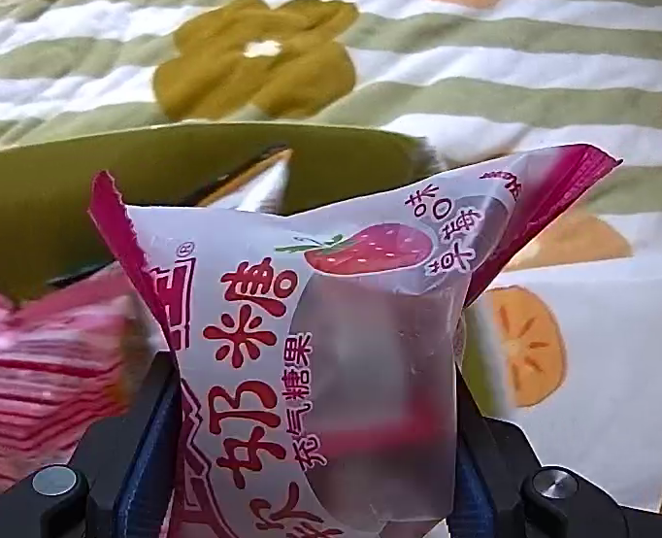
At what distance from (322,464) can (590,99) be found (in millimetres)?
802

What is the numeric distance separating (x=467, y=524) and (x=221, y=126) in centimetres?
24.8

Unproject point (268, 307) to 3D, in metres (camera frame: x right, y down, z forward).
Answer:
(-0.010, 0.006, 0.097)

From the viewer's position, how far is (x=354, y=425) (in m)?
0.092

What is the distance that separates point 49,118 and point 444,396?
70.2cm

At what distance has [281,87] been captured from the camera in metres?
0.714

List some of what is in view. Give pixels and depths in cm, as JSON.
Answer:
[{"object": "pink strawberry candy packet", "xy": [307, 371], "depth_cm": 9.4}, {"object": "open yellow-green snack box", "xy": [150, 153], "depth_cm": 29.3}]

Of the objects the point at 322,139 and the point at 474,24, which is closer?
the point at 322,139

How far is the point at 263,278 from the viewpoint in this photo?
99 mm

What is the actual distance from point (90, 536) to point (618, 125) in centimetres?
83.0

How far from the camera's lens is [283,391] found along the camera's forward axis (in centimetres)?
9.4

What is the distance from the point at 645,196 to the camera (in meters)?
0.694

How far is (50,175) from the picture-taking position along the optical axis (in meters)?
0.285

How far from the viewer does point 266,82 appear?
716 millimetres

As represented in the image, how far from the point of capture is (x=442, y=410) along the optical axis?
0.092 metres

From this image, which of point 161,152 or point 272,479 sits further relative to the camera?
point 161,152

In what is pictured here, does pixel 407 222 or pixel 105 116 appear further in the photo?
pixel 105 116

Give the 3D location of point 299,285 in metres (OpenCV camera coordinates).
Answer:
(-0.005, 0.003, 0.096)
